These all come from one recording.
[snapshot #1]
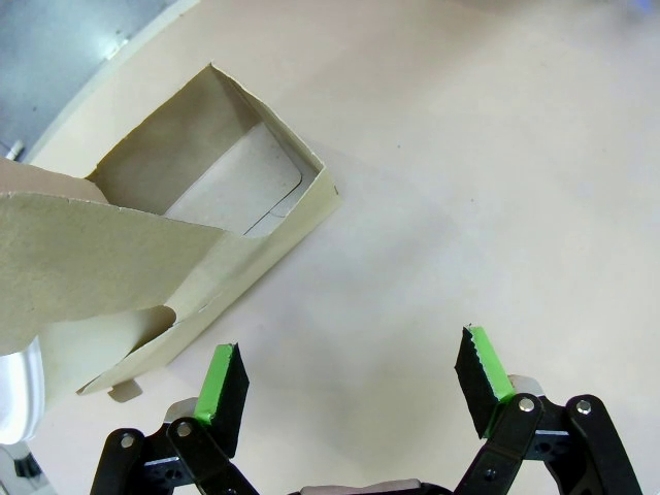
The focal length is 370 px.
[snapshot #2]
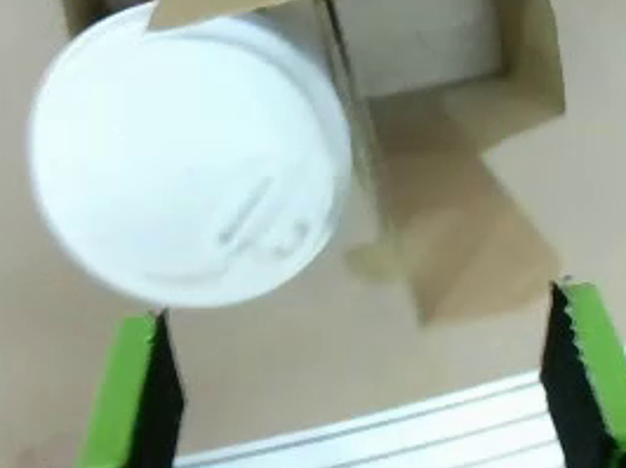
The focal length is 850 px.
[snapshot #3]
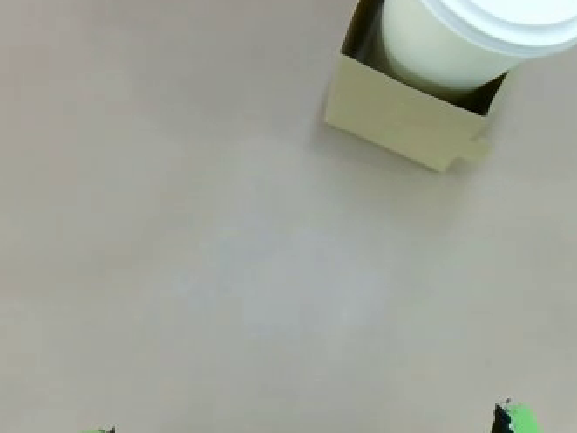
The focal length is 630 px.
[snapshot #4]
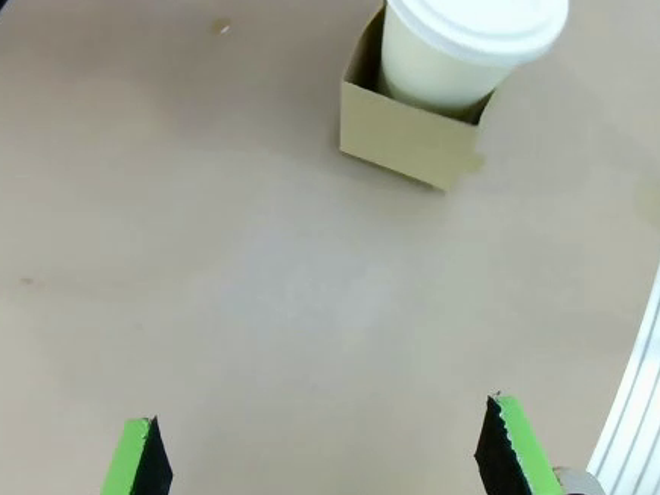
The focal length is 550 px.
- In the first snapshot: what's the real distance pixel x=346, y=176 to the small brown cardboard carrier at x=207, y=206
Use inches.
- Close to 3.9 inches.
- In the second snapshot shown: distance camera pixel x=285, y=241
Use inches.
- Maybe 9.1 inches.
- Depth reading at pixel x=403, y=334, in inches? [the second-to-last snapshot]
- 14.4 inches or so.
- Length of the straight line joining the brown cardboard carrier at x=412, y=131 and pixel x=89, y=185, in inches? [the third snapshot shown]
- About 7.8 inches apart.
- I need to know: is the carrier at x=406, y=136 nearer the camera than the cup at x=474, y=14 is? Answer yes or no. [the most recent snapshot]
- No.
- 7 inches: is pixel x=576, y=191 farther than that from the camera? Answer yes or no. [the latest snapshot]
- Yes.
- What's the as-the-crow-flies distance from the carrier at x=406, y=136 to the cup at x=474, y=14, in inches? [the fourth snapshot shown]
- It comes to 4.7 inches.
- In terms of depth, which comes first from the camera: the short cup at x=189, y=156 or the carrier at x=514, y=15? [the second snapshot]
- The short cup is nearer.
